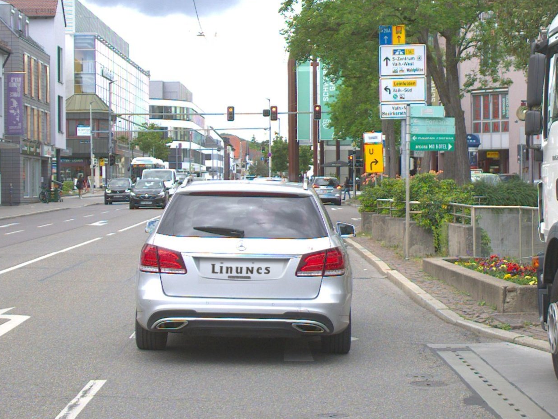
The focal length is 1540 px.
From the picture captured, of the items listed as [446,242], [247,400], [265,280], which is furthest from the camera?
[446,242]

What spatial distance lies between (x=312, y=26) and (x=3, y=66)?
27600 millimetres

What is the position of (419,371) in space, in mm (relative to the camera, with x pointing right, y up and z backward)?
(1129, -1294, -12413)

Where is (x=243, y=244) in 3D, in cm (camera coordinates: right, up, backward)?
(-27, -27, -1199)

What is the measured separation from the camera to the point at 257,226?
12.1 m

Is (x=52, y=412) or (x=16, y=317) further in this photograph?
(x=16, y=317)

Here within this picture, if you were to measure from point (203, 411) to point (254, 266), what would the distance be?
1.98 m

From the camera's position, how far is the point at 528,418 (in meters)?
9.99

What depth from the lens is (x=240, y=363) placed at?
12.7 metres

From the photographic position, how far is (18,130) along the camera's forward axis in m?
79.4

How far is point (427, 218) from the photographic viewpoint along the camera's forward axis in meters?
32.6

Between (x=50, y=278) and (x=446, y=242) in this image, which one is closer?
(x=50, y=278)

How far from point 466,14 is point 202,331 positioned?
3857 centimetres

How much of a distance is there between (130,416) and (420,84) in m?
39.8

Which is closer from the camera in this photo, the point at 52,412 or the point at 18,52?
the point at 52,412

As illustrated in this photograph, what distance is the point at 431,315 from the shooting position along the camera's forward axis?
1757 centimetres

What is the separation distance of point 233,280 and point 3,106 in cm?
6546

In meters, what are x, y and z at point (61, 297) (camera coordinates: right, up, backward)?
(-2.68, -1.08, -19.08)

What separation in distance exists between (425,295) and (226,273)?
817cm

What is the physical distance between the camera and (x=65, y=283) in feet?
71.9

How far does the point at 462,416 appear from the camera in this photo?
33.0 ft

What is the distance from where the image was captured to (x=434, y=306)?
1861 centimetres

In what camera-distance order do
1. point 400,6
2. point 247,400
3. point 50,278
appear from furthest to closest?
point 400,6 > point 50,278 > point 247,400
